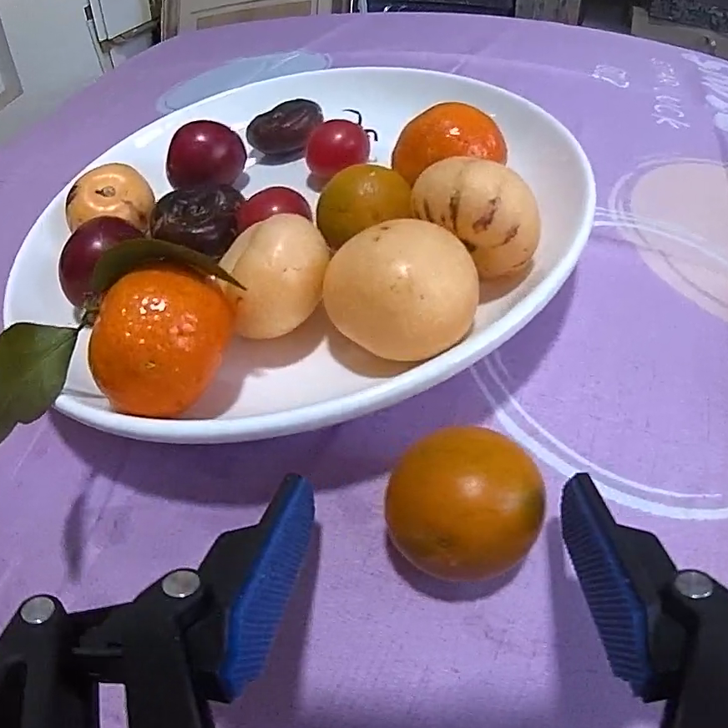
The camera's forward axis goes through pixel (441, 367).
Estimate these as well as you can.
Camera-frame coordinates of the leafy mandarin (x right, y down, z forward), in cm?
(-7.1, -0.4, 12.0)
